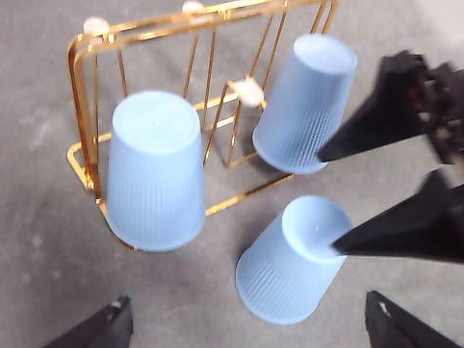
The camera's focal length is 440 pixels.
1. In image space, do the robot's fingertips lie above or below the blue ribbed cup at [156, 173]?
below
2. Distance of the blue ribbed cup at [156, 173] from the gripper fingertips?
187 mm
